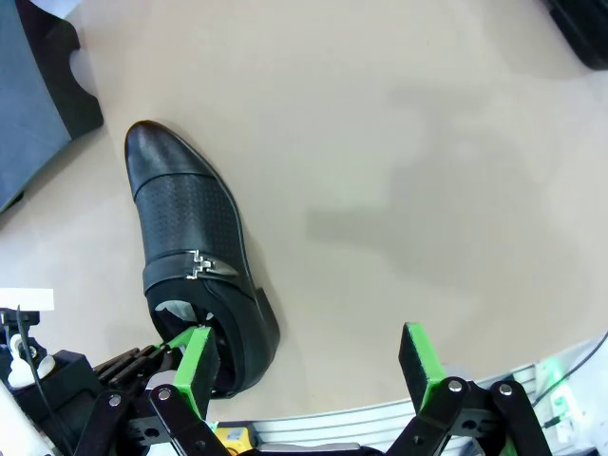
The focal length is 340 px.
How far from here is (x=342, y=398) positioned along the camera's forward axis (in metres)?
0.363

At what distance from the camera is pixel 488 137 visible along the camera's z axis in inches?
10.26

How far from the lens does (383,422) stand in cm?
51.3

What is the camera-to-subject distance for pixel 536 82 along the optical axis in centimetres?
23.5

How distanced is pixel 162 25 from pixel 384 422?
2.116 ft

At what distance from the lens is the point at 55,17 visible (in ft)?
0.885

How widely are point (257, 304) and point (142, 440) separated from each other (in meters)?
0.227

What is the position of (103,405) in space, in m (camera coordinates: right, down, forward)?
(-0.059, 0.050, 0.080)

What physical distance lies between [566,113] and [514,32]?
8.7cm

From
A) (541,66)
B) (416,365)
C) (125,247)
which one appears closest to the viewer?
(416,365)

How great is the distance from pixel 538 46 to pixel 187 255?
0.362m

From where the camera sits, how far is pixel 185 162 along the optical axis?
29.5 centimetres

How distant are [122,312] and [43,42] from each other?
0.352 meters

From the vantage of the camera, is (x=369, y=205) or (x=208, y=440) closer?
(x=208, y=440)

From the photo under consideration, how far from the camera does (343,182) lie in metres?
0.301

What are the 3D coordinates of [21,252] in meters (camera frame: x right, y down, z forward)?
(-0.476, 0.028, 0.440)

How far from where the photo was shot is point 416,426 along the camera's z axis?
7.5 cm

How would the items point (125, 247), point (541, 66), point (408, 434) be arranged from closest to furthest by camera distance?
point (408, 434), point (541, 66), point (125, 247)

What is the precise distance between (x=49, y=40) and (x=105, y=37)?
0.071 meters

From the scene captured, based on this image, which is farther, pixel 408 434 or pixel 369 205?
pixel 369 205

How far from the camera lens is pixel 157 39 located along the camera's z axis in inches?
11.82

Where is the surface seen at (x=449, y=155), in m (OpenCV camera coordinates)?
(0.125, -0.069, 0.273)

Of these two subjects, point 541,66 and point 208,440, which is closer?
point 208,440
